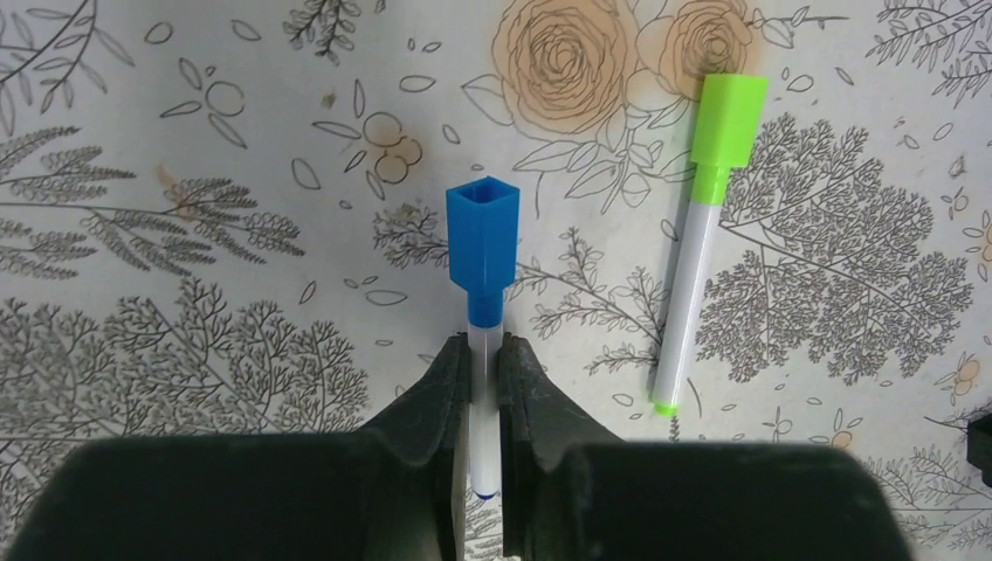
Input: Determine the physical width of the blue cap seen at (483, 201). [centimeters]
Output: approximately 1.5cm
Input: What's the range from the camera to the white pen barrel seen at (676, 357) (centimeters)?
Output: approximately 16.2cm
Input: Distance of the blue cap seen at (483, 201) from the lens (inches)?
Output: approximately 4.4in
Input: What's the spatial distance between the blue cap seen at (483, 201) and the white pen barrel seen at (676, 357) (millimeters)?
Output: approximately 89mm
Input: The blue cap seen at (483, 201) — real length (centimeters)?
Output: approximately 3.6cm
